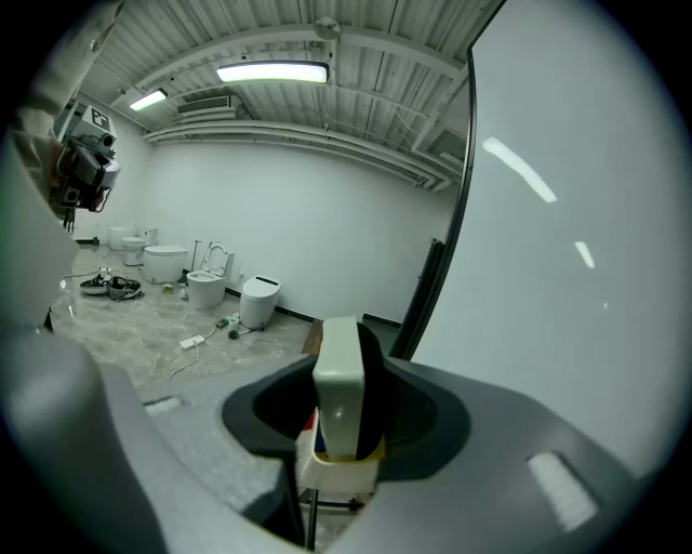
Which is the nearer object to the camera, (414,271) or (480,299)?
(480,299)

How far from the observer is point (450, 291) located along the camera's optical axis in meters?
0.15

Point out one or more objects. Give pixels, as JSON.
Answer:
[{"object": "eraser", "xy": [340, 379]}, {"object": "tray", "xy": [335, 474]}]

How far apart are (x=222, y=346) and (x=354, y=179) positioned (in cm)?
262.4

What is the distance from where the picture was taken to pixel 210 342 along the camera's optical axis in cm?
119.4

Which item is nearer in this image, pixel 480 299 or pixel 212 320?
pixel 480 299

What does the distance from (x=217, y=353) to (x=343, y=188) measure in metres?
2.47

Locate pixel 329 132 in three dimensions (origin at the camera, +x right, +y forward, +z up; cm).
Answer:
(-22.5, 163.8, 181.7)

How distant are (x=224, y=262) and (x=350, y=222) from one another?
5.902 feet

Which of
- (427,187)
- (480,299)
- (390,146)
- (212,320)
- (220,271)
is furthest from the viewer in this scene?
(427,187)

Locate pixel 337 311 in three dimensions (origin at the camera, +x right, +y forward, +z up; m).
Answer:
(-0.140, 2.419, -0.512)

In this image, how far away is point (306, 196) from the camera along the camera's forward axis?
2186mm

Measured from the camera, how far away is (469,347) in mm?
107

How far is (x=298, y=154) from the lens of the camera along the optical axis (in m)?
2.10

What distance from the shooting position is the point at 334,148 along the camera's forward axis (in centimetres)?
200.4

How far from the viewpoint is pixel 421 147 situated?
1.52 m

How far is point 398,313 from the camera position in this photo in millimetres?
2448

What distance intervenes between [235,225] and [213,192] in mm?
811
